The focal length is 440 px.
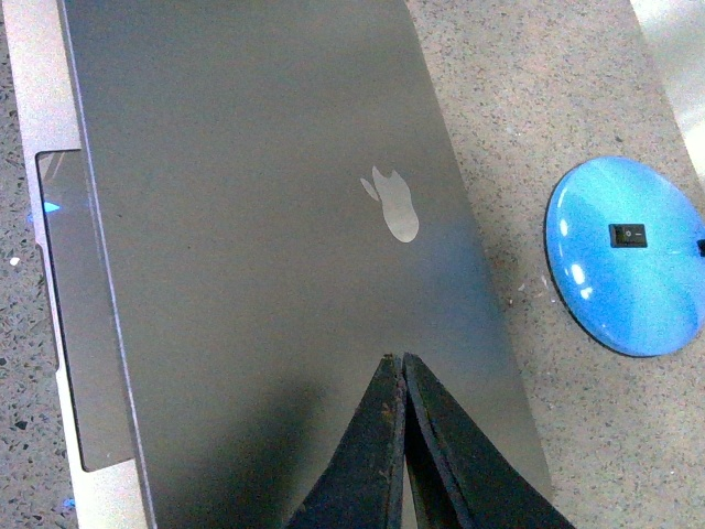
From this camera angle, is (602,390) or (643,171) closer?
(602,390)

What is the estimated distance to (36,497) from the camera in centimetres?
16.6

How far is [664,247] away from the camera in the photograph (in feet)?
0.928

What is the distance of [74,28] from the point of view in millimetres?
99

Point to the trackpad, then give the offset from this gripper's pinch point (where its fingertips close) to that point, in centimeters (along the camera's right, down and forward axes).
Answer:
[66, 321], offset (-12.7, -0.1, 8.0)

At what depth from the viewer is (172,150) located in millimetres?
100

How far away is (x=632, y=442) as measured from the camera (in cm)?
27.0

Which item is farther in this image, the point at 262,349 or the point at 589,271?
the point at 589,271

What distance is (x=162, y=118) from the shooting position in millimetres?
100

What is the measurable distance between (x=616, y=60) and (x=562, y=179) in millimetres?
143

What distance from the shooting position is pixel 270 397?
9.8 cm

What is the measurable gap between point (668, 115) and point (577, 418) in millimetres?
271

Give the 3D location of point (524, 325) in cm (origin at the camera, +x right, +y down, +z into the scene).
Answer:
(10.3, 3.4, 26.3)

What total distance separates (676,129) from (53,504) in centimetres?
47.8

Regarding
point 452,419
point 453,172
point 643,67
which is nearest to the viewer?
point 452,419

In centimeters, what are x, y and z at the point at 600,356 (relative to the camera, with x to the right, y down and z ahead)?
(15.8, 5.5, 27.8)

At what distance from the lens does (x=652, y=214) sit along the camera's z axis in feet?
0.945

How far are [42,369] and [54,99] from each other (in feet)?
0.398
